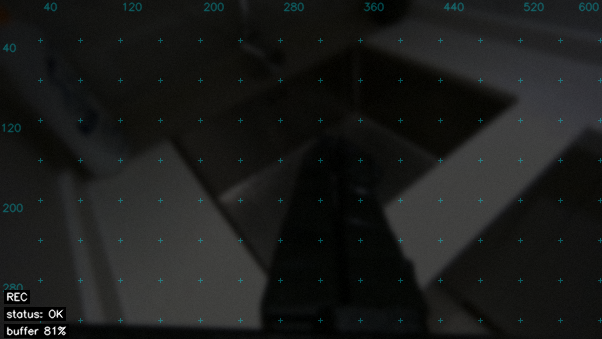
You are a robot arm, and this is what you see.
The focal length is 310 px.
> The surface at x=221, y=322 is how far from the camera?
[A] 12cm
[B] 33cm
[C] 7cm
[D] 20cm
[B]
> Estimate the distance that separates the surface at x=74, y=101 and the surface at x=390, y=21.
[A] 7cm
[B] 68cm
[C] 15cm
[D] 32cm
[B]
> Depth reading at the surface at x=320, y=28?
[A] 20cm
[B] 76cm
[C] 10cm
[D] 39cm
[B]
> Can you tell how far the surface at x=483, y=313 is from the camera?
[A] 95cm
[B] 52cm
[A]
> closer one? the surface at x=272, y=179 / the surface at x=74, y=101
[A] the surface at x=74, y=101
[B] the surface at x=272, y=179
[A]
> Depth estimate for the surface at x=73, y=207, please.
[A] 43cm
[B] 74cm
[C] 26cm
[A]
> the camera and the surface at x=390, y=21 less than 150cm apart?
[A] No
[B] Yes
[B]
